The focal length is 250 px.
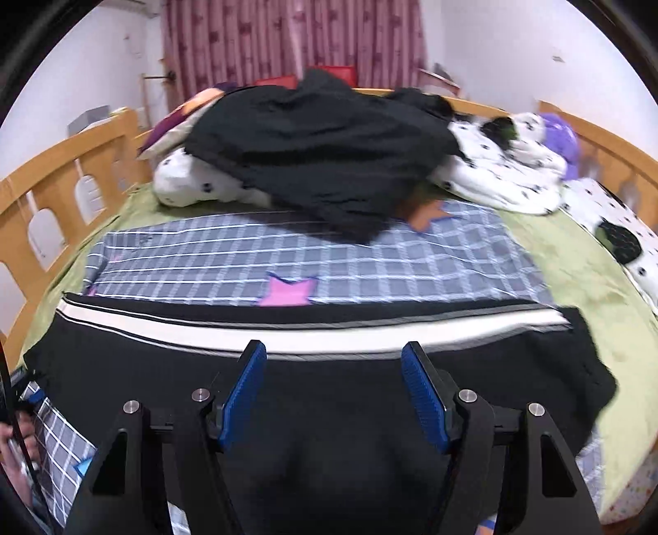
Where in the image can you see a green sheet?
[584, 280]

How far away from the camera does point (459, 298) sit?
32.7cm

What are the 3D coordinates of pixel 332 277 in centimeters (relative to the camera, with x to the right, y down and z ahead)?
(-0.2, -0.3, 36.7)

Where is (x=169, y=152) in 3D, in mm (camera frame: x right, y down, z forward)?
(-461, -358, 535)

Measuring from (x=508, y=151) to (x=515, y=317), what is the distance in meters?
0.789

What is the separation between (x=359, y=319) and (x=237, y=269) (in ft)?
0.733

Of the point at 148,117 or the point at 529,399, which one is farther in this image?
the point at 148,117

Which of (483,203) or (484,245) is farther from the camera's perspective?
(483,203)

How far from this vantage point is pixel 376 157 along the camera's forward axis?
0.394 meters

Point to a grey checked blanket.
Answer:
(288,263)

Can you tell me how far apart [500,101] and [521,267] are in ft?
5.138

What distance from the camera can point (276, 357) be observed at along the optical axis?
0.868 ft

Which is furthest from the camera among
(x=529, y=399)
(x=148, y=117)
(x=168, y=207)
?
(x=148, y=117)

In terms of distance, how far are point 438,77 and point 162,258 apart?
2.148m

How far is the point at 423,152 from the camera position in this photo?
0.400 m

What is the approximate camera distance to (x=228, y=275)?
384 millimetres

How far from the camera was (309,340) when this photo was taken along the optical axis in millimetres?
277

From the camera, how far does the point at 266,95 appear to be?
0.449 meters

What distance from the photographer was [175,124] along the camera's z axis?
1.596 ft
